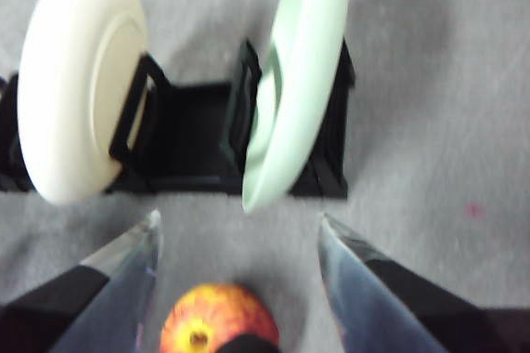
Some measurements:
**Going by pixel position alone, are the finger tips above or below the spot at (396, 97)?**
below

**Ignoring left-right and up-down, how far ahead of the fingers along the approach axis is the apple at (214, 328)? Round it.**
about 3 in

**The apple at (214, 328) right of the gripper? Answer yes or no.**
no

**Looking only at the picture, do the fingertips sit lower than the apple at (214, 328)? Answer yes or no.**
no

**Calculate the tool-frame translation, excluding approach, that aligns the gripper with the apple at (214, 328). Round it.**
1 in to the left, then 5 in down

